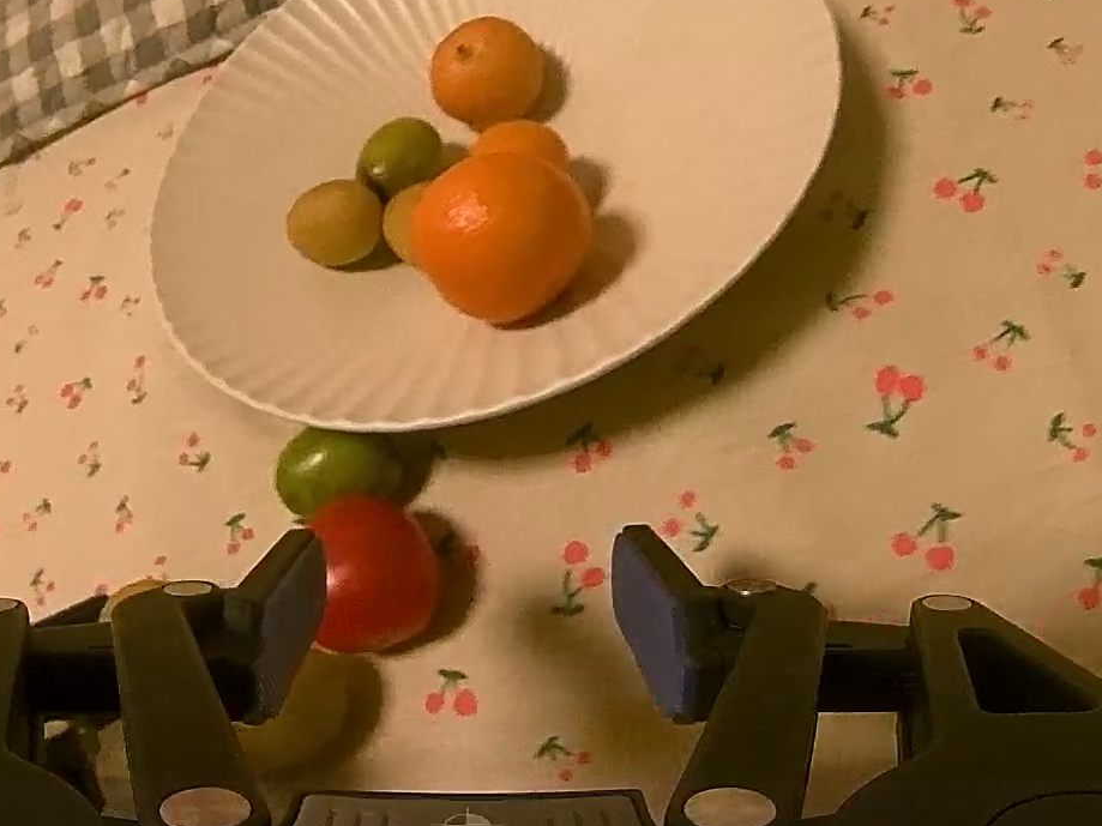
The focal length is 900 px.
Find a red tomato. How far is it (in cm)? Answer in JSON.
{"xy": [385, 573], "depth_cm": 19.7}
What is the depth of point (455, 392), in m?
0.20
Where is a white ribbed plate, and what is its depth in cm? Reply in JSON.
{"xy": [692, 37], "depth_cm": 25.1}
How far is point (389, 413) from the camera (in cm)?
19.9
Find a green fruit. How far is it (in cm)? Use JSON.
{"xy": [325, 465], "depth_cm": 22.0}
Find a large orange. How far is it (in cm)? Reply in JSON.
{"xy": [505, 227], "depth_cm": 20.1}
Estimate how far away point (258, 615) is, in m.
0.10
